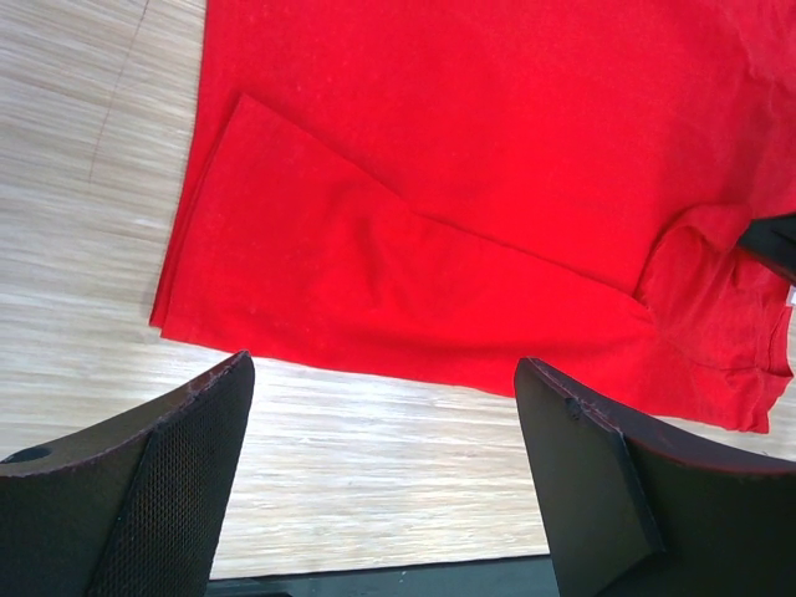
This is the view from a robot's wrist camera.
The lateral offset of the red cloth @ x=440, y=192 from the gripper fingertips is 3.3 cm right.
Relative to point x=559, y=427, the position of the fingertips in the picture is higher.
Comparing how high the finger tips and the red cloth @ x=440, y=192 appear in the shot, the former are lower.
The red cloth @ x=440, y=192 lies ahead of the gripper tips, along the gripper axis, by 18.7 cm.
